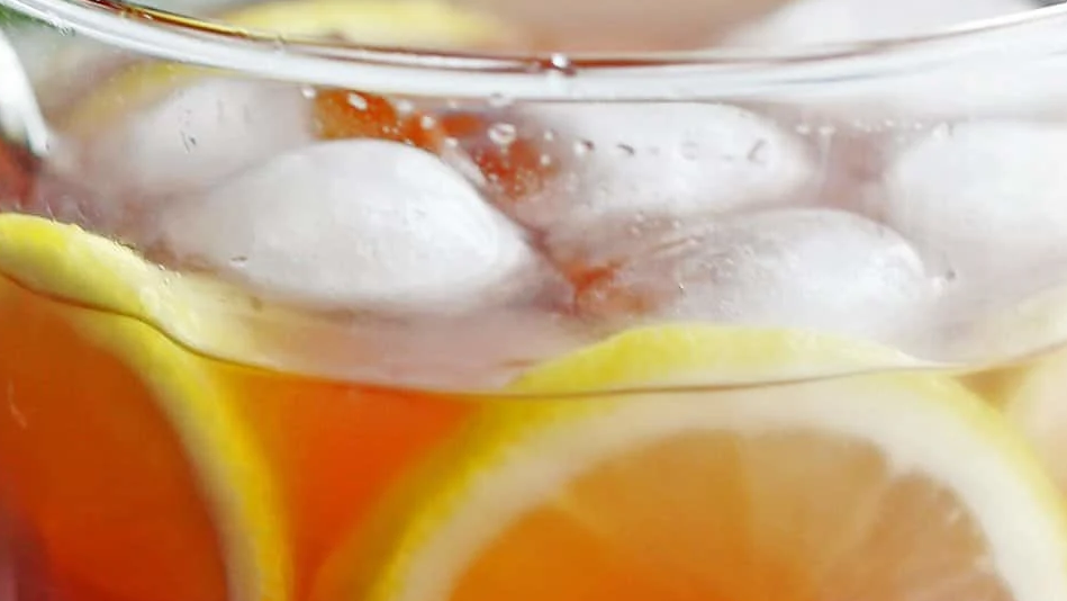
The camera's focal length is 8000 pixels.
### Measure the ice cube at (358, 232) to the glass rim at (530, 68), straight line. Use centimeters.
2.1 centimetres

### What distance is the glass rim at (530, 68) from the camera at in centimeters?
61.6 centimetres

